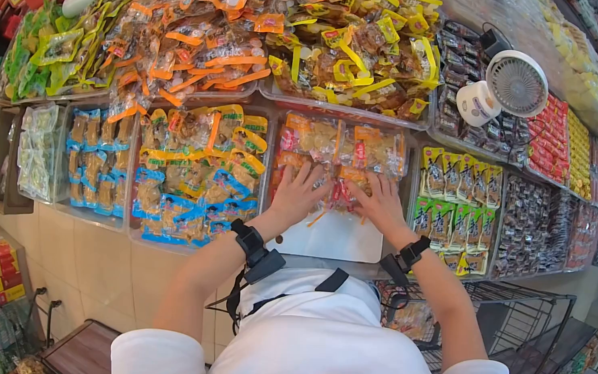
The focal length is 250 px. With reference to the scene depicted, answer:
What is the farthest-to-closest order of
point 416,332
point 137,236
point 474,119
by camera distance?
point 416,332, point 137,236, point 474,119

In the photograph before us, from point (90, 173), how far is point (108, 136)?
11.6cm

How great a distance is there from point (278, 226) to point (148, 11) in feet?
1.53

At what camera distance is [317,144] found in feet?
1.47

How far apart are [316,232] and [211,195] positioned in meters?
0.24

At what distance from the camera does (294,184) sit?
0.46 metres

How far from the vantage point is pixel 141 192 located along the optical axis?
454 mm

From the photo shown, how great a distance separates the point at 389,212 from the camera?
444 millimetres

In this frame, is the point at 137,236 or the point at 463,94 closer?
the point at 463,94

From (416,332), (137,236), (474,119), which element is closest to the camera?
(474,119)

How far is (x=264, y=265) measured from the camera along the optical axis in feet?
1.23

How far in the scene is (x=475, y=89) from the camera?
1.011 feet

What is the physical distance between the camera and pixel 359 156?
1.506 ft

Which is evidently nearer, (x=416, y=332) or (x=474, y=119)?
(x=474, y=119)

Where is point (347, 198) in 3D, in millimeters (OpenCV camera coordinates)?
(98, 22, 493)

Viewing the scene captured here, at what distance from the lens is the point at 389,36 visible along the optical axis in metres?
0.31

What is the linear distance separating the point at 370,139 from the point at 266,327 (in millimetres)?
366

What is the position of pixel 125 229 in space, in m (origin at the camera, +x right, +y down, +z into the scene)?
(-0.378, 0.090, 0.438)

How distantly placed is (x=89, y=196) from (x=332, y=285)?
25.11 inches

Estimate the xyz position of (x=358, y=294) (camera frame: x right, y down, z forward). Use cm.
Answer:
(10.1, 18.2, 38.3)

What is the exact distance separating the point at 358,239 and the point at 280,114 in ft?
1.05

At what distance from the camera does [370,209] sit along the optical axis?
0.46 m
